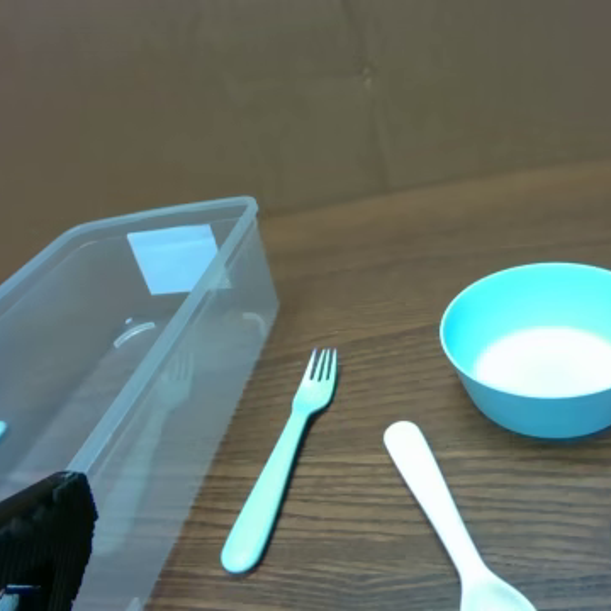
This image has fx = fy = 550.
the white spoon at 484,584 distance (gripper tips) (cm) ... 17.6
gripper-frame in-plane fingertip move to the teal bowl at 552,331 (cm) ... 13.4 right and 9.6 down
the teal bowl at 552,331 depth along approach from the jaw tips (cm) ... 25.1
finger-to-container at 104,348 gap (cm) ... 44.1
